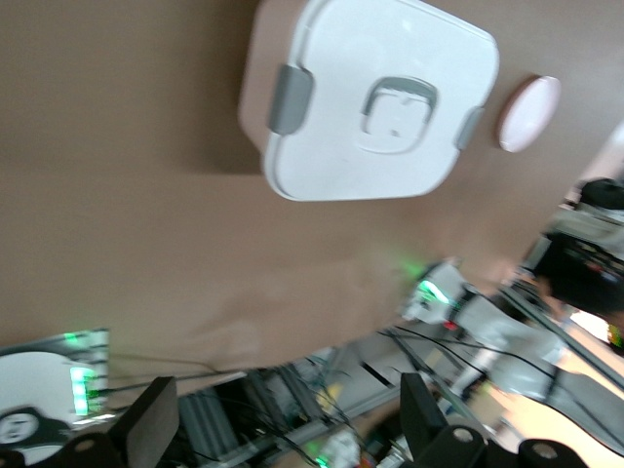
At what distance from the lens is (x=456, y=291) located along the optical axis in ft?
3.72

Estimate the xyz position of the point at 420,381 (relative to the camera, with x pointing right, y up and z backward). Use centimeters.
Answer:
(3.9, -5.3, -13.9)

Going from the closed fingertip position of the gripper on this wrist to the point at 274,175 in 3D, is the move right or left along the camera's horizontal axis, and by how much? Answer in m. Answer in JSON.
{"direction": "left", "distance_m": 0.035}

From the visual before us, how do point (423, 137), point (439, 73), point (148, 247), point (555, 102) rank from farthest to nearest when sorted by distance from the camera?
point (555, 102) > point (148, 247) > point (423, 137) > point (439, 73)

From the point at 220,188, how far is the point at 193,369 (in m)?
0.43

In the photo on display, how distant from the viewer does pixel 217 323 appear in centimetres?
75.1

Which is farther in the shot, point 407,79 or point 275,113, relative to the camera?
point 407,79

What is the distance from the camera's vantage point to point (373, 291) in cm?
102.4

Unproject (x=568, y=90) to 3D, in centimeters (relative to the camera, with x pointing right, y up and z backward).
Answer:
(65.6, 38.2, -96.7)

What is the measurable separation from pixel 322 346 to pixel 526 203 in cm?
82.3

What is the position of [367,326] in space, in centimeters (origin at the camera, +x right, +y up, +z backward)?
(15.6, -26.3, -113.0)

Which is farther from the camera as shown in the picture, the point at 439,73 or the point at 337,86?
the point at 439,73

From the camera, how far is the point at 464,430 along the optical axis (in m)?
0.10

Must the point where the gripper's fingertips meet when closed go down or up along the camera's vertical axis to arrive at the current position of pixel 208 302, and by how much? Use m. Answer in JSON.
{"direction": "down", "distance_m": 0.057}

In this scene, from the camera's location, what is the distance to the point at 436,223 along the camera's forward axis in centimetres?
99.9

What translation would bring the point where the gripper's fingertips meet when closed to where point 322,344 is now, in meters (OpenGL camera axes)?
(0.030, -0.232, -0.879)

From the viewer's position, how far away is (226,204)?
23.39 inches

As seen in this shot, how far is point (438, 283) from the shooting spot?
3.720 ft

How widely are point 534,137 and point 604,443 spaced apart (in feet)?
2.45

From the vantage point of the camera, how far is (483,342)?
1065 millimetres

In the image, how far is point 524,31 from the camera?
733 millimetres

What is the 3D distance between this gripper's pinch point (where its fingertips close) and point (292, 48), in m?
0.30

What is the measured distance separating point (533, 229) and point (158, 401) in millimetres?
1596

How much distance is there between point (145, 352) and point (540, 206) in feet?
4.37

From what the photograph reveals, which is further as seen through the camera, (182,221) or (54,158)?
(182,221)

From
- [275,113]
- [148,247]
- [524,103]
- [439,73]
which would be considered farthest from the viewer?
[524,103]

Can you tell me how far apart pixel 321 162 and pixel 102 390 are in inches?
23.21
